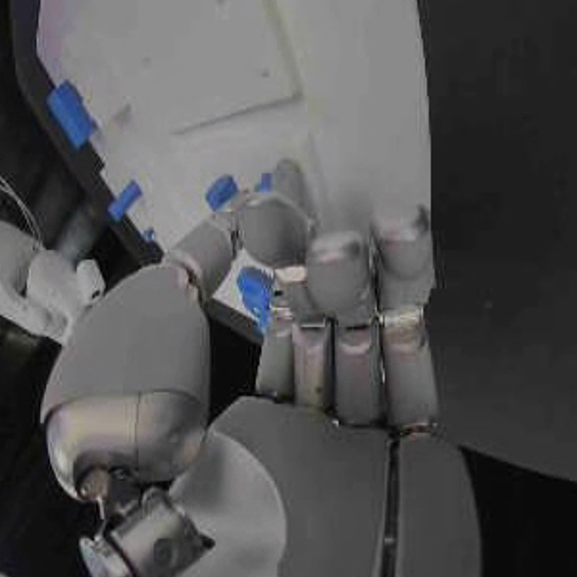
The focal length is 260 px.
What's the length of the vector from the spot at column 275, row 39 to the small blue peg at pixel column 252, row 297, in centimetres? 19.0 centimetres
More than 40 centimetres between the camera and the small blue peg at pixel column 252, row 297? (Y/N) N
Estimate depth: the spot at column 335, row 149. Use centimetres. 11.3 centimetres
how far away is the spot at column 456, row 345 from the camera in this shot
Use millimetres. 166 millimetres
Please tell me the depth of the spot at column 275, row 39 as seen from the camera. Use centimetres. 8.2 centimetres
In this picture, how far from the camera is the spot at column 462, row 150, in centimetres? 8.7 centimetres
